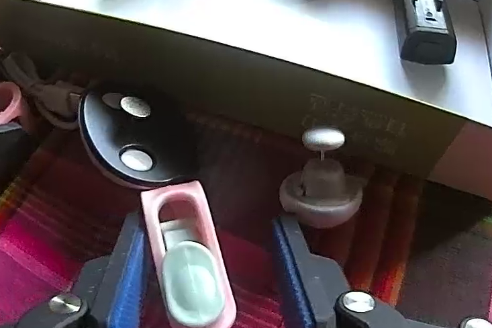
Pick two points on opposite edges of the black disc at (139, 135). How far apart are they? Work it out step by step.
Real size: about 3.0 cm
Edge pixels: (135, 190), (142, 99)
Size in the image = sqrt((142 - 135)^2 + (190 - 99)^2) = 91 px
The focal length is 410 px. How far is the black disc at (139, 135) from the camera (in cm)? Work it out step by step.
Depth = focal length * real size / size in the image = 410 * 3.0 / 91 = 13.5 cm
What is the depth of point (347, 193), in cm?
12.2
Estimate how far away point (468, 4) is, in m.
0.20
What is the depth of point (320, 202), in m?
0.12
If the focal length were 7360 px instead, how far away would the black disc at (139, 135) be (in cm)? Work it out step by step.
Depth = focal length * real size / size in the image = 7360 * 3.0 / 91 = 242.6 cm
